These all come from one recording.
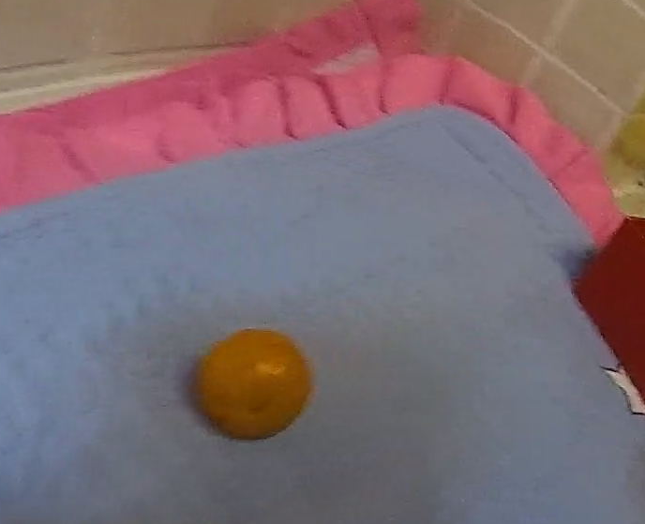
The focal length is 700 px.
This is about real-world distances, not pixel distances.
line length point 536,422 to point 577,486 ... 0.037 metres
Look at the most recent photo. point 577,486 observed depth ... 0.299 metres
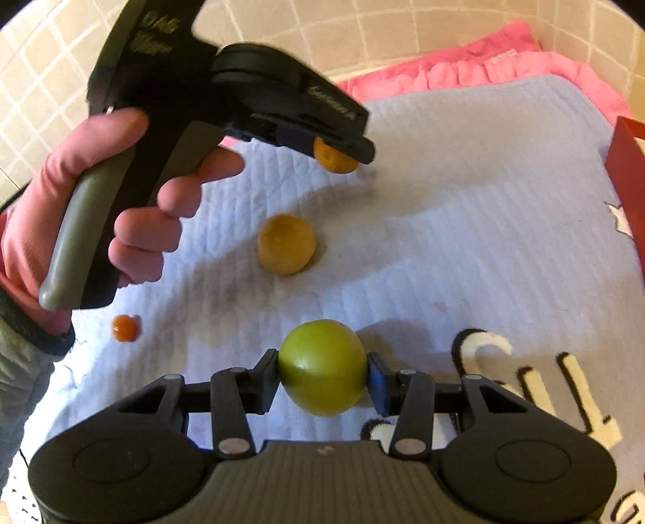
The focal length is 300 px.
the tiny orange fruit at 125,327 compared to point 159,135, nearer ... Point 159,135
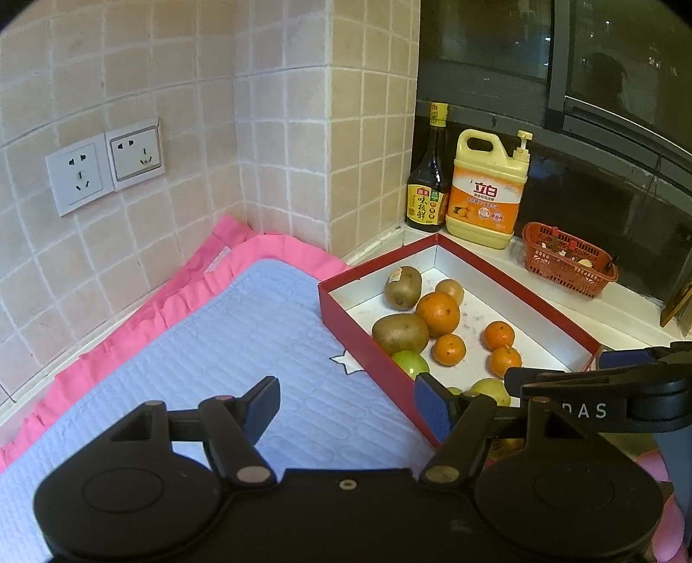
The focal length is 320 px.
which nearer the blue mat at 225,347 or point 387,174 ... The blue mat at 225,347
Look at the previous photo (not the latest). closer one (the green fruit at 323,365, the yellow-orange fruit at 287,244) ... The green fruit
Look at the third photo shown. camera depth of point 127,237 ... 0.367 metres
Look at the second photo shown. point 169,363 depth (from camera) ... 0.223 metres
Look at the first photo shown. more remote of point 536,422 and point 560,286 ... Point 560,286
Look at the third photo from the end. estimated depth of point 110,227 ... 0.289 metres
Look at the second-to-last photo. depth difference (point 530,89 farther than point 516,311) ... 0.097 metres
